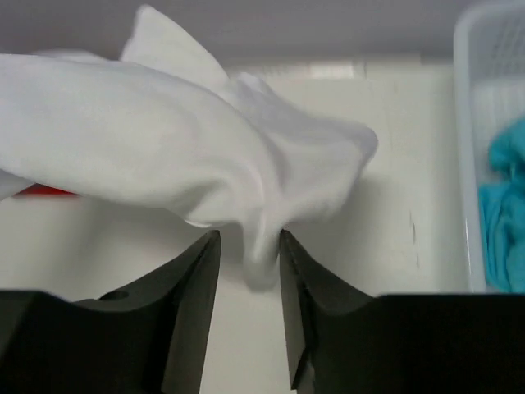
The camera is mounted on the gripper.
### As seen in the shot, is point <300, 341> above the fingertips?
No.

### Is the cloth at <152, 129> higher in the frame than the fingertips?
Yes.

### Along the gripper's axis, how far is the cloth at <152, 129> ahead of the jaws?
The axial distance from the jaws to the cloth at <152, 129> is 6 centimetres.

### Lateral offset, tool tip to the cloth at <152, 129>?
The TCP must translate sideways to align with the cloth at <152, 129>, by 5 centimetres left.

